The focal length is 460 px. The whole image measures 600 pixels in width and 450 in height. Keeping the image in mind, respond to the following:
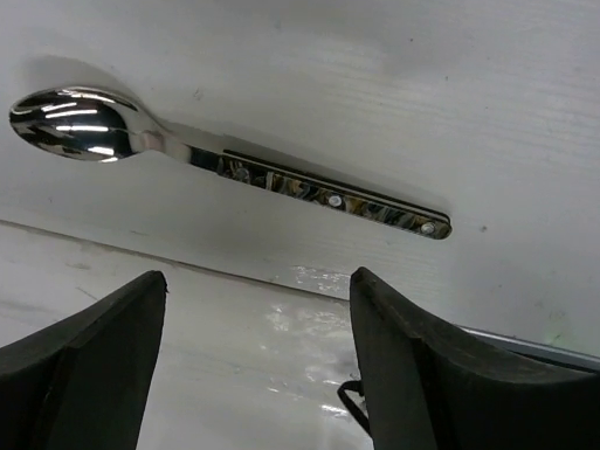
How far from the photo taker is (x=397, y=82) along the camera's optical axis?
0.188 meters

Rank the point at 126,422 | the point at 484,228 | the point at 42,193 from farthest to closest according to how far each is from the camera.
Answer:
the point at 42,193
the point at 484,228
the point at 126,422

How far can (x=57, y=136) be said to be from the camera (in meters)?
0.201

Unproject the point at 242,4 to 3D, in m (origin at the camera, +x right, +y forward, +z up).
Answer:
(-0.022, 0.177, 0.086)

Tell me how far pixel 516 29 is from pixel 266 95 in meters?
0.099

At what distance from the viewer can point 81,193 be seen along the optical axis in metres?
0.260

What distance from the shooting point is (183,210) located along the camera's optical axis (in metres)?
0.256

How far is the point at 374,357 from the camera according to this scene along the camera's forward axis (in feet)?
0.386

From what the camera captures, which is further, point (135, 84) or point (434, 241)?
point (434, 241)

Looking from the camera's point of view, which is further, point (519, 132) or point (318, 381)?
point (318, 381)

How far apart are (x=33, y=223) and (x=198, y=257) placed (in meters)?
0.111

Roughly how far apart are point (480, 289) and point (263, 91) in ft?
0.514

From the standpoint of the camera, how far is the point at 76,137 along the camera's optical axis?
0.664ft

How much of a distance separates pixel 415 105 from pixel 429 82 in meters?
0.011

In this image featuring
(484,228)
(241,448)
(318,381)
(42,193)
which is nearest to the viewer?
(484,228)

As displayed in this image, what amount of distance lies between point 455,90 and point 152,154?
0.146 metres

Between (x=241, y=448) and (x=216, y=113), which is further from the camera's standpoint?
(x=241, y=448)

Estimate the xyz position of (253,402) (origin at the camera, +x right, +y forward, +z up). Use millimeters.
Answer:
(-39, 378, -145)

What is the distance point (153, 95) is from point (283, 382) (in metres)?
0.234

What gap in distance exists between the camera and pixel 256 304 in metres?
0.294

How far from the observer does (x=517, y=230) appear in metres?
0.226

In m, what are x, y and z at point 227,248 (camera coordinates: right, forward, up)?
(-0.043, 0.269, -0.014)

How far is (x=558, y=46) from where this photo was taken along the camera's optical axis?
6.67 inches
